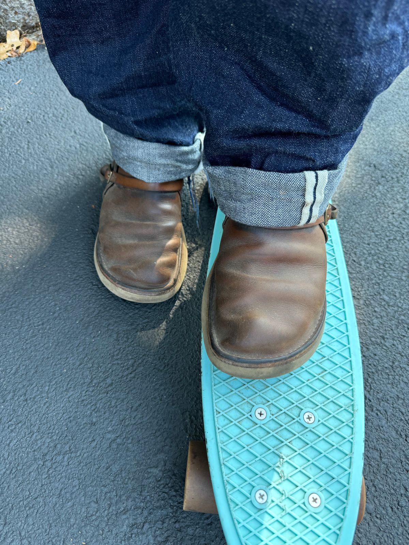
**Question:** teleop here, will the brown leather loafer seen at x=266, y=298 fit between the pads at 20 cm open?
**Answer:** yes

**Question:** Looking at this photo, is the brown leather loafer seen at x=266, y=298 or the shoe strap seen at x=137, y=182 farther from where the picture was taken? Answer in a sentence.
**Answer:** As for the brown leather loafer seen at x=266, y=298 and the shoe strap seen at x=137, y=182, the farther away is the shoe strap.

**Question:** How far does the brown skateboard wheel seen at x=198, y=481 extend at its longest? Answer in a sentence.
**Answer:** The estimated length of the brown skateboard wheel seen at x=198, y=481 is 6.5 cm.

**Question:** Looking at the picture, what's the actual width of the shoe sole seen at x=254, y=368? Answer in a sentence.
**Answer:** Width-wise, the shoe sole seen at x=254, y=368 comes in at 9.3 cm.

